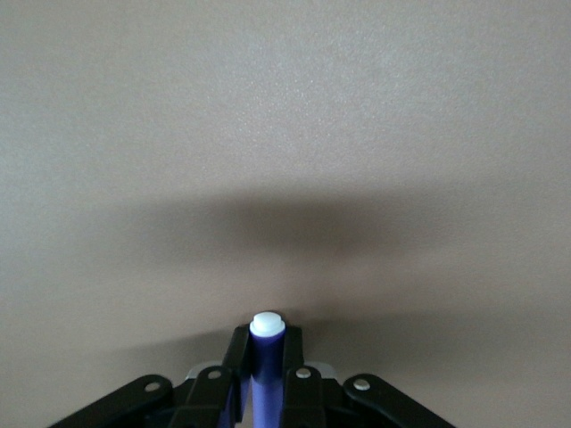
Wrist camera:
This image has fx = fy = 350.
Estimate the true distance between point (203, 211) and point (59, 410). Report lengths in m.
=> It comes to 0.124 m.
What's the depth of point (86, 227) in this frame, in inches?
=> Its depth is about 5.9 in.
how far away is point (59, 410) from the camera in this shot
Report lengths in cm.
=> Around 16.7 cm.
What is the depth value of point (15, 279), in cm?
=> 15.6 cm from the camera.
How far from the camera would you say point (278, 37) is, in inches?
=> The depth is 5.2 in.
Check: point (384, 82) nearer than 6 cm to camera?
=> No.
